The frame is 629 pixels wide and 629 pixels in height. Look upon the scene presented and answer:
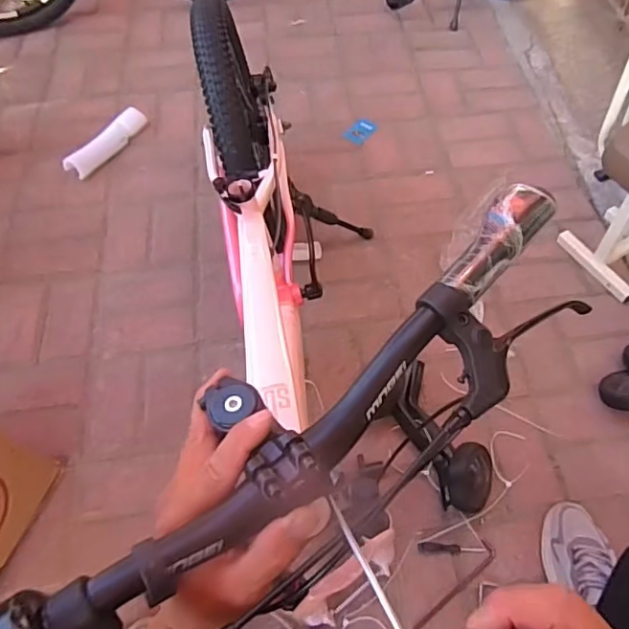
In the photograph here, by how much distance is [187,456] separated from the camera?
1.235ft

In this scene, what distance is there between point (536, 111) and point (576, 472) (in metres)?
0.920

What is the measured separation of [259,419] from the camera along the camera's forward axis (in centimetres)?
35.6

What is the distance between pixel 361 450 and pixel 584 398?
1.399 feet

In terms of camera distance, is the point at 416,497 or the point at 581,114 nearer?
the point at 416,497

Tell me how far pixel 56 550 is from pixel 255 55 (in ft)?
4.021

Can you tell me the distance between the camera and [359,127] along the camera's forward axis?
1.370 m

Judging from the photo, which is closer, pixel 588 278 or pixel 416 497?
pixel 416 497

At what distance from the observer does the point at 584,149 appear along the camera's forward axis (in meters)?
1.294

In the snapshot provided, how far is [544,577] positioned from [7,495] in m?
0.806

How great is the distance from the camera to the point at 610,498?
0.901 m

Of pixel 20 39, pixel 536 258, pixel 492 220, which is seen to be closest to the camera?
pixel 492 220

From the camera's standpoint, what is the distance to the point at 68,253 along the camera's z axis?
3.854 ft

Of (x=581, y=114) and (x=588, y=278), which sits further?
(x=581, y=114)

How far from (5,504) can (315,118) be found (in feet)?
3.378

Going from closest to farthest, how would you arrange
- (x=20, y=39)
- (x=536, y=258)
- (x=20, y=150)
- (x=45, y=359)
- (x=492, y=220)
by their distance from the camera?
1. (x=492, y=220)
2. (x=45, y=359)
3. (x=536, y=258)
4. (x=20, y=150)
5. (x=20, y=39)

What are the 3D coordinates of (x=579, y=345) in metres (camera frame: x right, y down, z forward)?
(0.508, 0.058, 1.008)

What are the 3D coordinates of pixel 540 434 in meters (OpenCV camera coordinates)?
(0.406, 0.212, 0.950)

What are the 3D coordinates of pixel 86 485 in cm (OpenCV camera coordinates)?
(-36.8, 28.2, 95.2)

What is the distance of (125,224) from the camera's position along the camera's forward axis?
1.219 metres

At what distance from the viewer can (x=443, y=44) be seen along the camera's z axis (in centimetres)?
152.7

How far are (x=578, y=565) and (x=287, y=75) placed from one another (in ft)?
4.205

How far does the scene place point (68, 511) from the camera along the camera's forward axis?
92.8 cm
